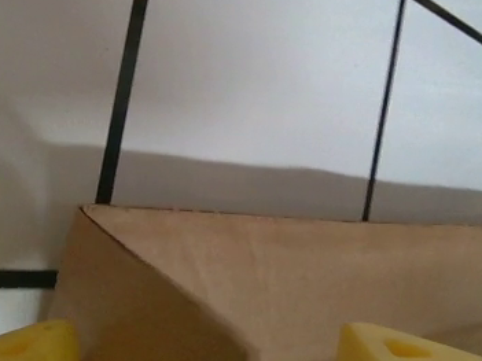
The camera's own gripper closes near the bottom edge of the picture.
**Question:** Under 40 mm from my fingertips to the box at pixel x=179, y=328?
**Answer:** yes

